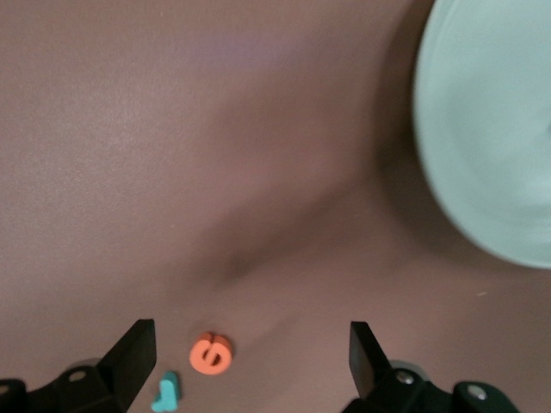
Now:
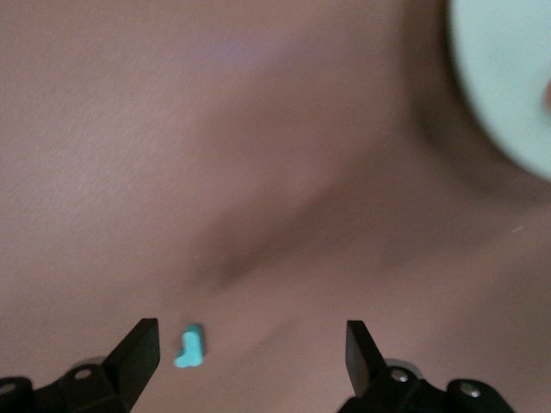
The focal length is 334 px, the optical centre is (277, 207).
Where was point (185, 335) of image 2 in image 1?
[162, 382]
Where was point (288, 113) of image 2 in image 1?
[264, 185]
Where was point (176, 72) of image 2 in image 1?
[159, 147]
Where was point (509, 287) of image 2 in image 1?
[473, 346]
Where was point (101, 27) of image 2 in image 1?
[89, 105]
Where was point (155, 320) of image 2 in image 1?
on the gripper
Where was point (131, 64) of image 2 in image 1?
[116, 139]
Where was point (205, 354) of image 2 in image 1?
[181, 399]
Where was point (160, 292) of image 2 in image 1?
hidden
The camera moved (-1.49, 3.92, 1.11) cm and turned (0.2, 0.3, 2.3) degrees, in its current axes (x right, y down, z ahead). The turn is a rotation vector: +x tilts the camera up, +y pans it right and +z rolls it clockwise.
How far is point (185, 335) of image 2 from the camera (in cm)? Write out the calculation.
In image 1: (162, 382)
Lens distortion: small
Without the rotation = (162, 382) rotated by (-0.2, -0.3, -2.3) degrees = (167, 388)
Disparity in y = 388 − 335 = 53 px
Pixels from centre = 388 − 207 = 181 px
Depth = (focal length × move down − pixels from centre × move ahead) / disparity = (334 × 3.92 − 181 × 1.11) / 53 = (1309.28 − 200.91) / 53 = 1108.37 / 53 = 20.9 cm
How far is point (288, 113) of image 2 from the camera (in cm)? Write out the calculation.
In image 1: (264, 185)
Lens distortion: small
Without the rotation = (264, 185) rotated by (-0.2, -0.3, -2.3) degrees = (261, 187)
Disparity in y = 187 − 113 = 74 px
Pixels from centre = 187 − 207 = -20 px
Depth = (focal length × move down − pixels from centre × move ahead) / disparity = (334 × 3.92 − (-20) × 1.11) / 74 = (1309.28 − (-22.2)) / 74 = 1331.48 / 74 = 18.0 cm
